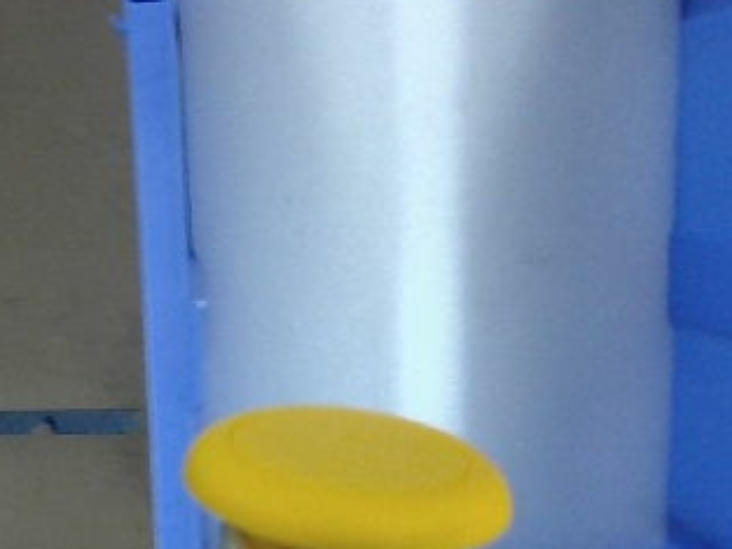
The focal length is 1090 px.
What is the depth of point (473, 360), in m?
0.39
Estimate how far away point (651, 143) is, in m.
0.38
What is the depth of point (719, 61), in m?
0.35
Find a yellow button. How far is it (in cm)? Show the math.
Position in the image: (373, 494)
Edge pixels: (187, 459), (508, 523)
Size in pixels = sqrt((508 - 187)^2 + (523 - 459)^2) = 327 px
True size ≈ 4.2 cm
Distance from the camera = focal length * true size / size in pixels = 1090 * 4.2 / 327 = 14.0 cm
